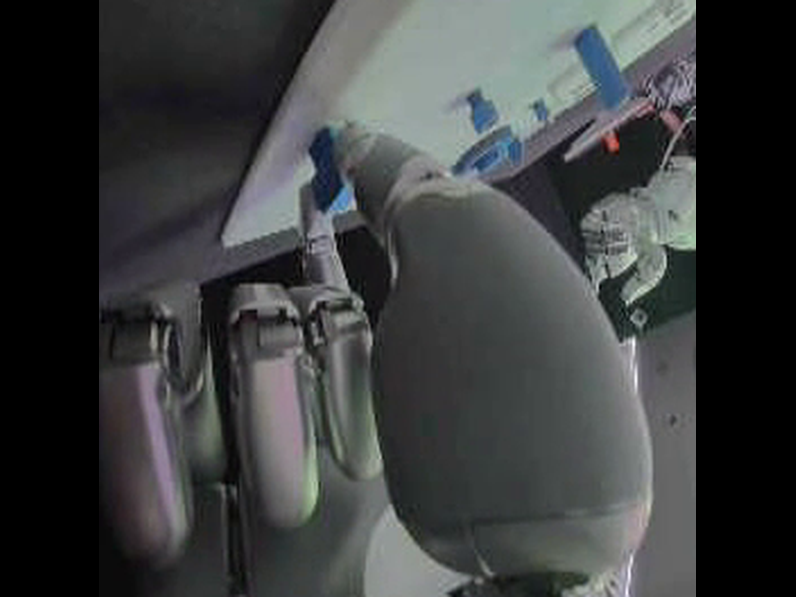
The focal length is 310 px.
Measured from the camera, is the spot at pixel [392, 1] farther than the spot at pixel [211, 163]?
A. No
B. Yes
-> A.
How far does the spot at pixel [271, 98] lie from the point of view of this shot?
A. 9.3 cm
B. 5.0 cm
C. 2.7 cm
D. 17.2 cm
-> A.
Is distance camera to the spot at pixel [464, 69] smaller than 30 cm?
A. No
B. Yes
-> B.
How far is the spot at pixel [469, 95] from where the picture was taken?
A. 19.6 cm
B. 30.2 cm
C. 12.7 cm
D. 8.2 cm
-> C.
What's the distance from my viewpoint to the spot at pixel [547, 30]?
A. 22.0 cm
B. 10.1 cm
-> B.
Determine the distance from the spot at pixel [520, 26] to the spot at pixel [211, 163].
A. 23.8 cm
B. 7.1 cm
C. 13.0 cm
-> C.
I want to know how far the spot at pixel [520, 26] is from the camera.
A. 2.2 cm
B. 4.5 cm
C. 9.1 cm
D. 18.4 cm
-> C.
